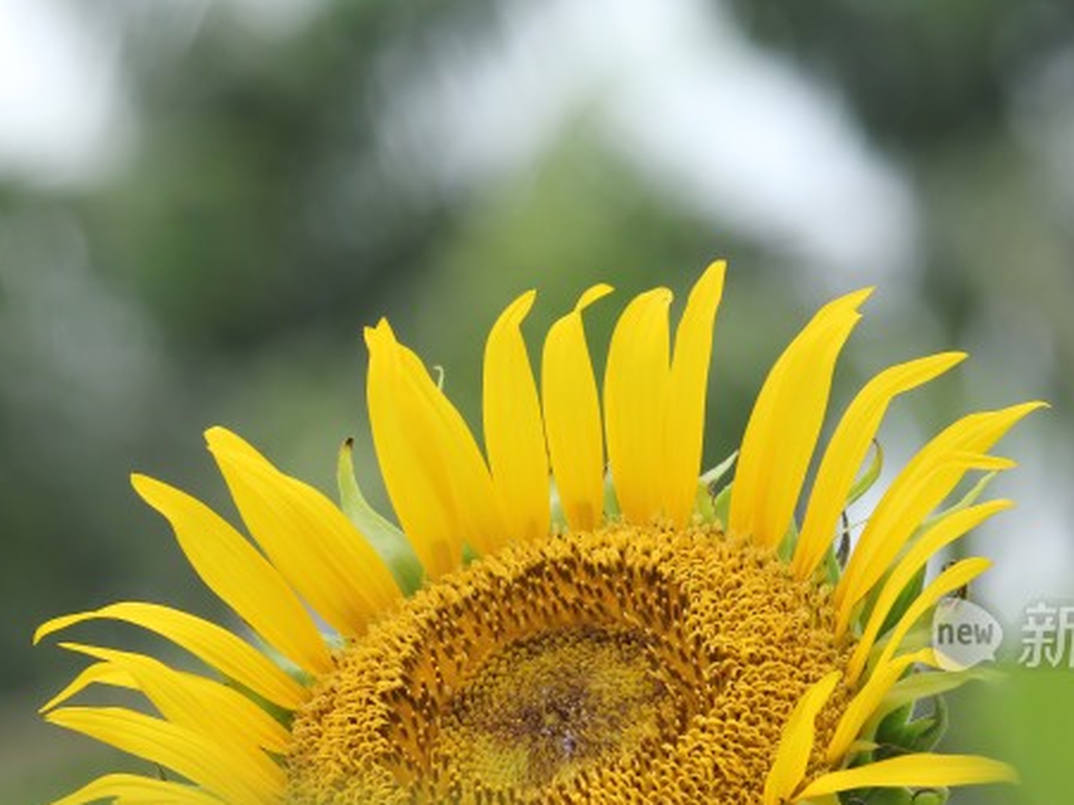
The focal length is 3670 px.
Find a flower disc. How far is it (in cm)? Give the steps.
Location: (565, 710)
Opposite edges: (294, 791), (827, 629)
Size in pixels = sqrt((827 - 294)**2 + (791 - 629)**2) = 557 px
Real size ~ 8.7 cm
Distance from the camera = focal length * real size / size in pixels = 3670 * 8.7 / 557 = 57.3 cm
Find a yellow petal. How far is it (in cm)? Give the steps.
Location: (198, 646)
Opposite edges: (55, 618), (308, 691)
Size in pixels = sqrt((308 - 55)**2 + (691 - 618)**2) = 263 px
Real size ~ 4.1 cm
Distance from the camera = focal length * real size / size in pixels = 3670 * 4.1 / 263 = 57.2 cm
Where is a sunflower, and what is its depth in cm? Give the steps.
Location: (567, 651)
Opposite edges: (46, 715), (982, 565)
Size in pixels = sqrt((982 - 46)**2 + (715 - 565)**2) = 948 px
Real size ~ 14.4 cm
Distance from the camera = focal length * real size / size in pixels = 3670 * 14.4 / 948 = 55.7 cm
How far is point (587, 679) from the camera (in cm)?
59.6
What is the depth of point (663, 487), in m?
0.58
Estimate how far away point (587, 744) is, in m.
0.57
